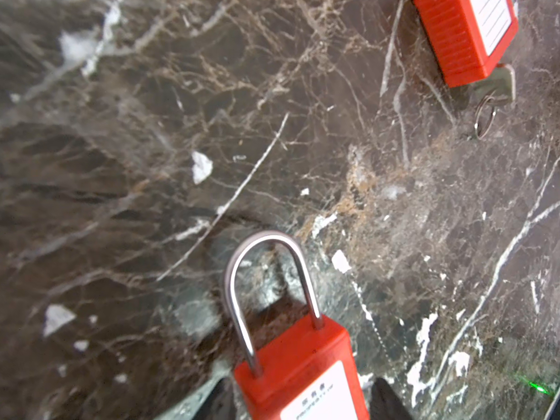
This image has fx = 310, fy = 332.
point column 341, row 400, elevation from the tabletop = 2.0 centimeters
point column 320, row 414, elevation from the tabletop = 2.0 centimeters
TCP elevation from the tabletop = 2.5 centimeters
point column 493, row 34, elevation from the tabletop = 2.1 centimeters
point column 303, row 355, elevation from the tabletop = 1.7 centimeters
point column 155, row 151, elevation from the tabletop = 0.0 centimeters
